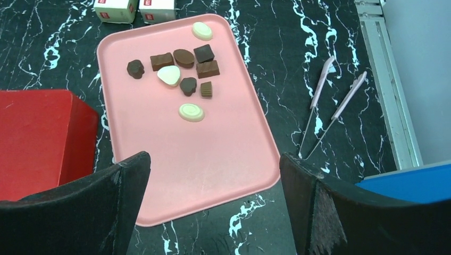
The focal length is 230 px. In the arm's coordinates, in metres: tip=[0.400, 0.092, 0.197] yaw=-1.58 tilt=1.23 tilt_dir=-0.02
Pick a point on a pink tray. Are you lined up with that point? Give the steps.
Pink tray: at (215, 156)
Where the gripper would land if lowered vertically: (216, 188)
Gap right in the image ≈ -0.001 m
Gap up in the image ≈ 0.044 m
Image right, in the arm's axes = (cos(yaw), sin(yaw)) = (cos(-1.58), sin(-1.58)) = (-0.009, -1.000)
Image up, in the arm's axes = (-sin(yaw), cos(yaw)) = (1.000, -0.009)
Move = gap right × image right + gap up × image up = -0.001 × (-0.009, -1.000) + 0.044 × (1.000, -0.009) = (0.044, 0.001) m
Target = tip + move = (0.400, 0.092) + (0.044, 0.001) = (0.444, 0.093) m
Length of the move = √(0.044² + 0.001²) = 0.044 m
Lined up (within 0.02 m)? 0.044 ≥ 0.02, so no
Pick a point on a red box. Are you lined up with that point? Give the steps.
Red box: at (49, 121)
Where the gripper would land if lowered vertically: (216, 188)
Gap right in the image ≈ -0.196 m
Gap up in the image ≈ 0.069 m
Image right, in the arm's axes = (cos(yaw), sin(yaw)) = (cos(-1.58), sin(-1.58)) = (-0.009, -1.000)
Image up, in the arm's axes = (-sin(yaw), cos(yaw)) = (1.000, -0.009)
Move = gap right × image right + gap up × image up = -0.196 × (-0.009, -1.000) + 0.069 × (1.000, -0.009) = (0.071, 0.195) m
Target = tip + move = (0.400, 0.092) + (0.071, 0.195) = (0.471, 0.287) m
Length of the move = √(0.071² + 0.195²) = 0.208 m
Lined up (within 0.02 m)? 0.208 ≥ 0.02, so no
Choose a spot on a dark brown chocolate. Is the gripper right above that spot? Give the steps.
Dark brown chocolate: at (161, 60)
Where the gripper would land if lowered vertically: (216, 188)
Gap right in the image ≈ -0.085 m
Gap up in the image ≈ 0.192 m
Image right, in the arm's axes = (cos(yaw), sin(yaw)) = (cos(-1.58), sin(-1.58)) = (-0.009, -1.000)
Image up, in the arm's axes = (-sin(yaw), cos(yaw)) = (1.000, -0.009)
Move = gap right × image right + gap up × image up = -0.085 × (-0.009, -1.000) + 0.192 × (1.000, -0.009) = (0.193, 0.083) m
Target = tip + move = (0.400, 0.092) + (0.193, 0.083) = (0.593, 0.175) m
Length of the move = √(0.193² + 0.083²) = 0.210 m
Lined up (within 0.02 m)? 0.210 ≥ 0.02, so no
